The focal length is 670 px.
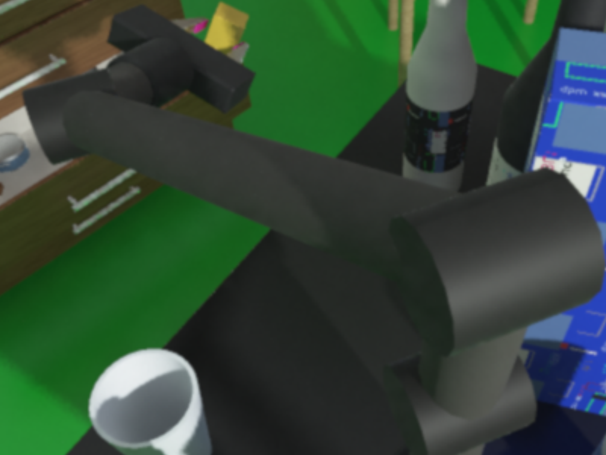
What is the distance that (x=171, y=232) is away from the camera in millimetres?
1492

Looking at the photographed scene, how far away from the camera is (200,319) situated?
0.605 m

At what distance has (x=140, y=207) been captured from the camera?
5.089 feet

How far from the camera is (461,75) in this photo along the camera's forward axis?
56.4 centimetres

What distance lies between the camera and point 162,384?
49.6 cm

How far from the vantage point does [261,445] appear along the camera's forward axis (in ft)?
1.713

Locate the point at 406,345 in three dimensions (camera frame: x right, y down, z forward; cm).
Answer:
(8.9, 10.2, 56.9)

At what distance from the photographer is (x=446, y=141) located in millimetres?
612

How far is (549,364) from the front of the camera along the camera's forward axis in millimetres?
480

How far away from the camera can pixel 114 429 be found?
0.467 m
